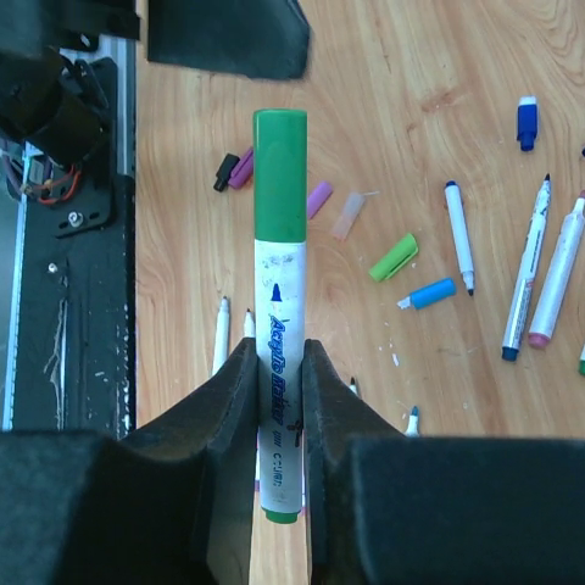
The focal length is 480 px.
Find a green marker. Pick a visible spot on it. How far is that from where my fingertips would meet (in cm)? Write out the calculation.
Where the fingertips would meet: at (283, 352), depth ≈ 14.9 cm
Green marker: at (279, 305), depth ≈ 12.0 cm
Forward = object depth - fingertip depth = 12.0 - 14.9 = -2.9 cm
Right of the fingertips ≈ 0.0 cm
Down from the fingertips ≈ -1.6 cm
Distance = √(forward² + right² + down²) = √((-2.9)² + 0.0² + (-1.6)²) = 3.3 cm
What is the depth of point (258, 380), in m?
0.12
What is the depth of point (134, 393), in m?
0.39
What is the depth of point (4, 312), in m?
0.45
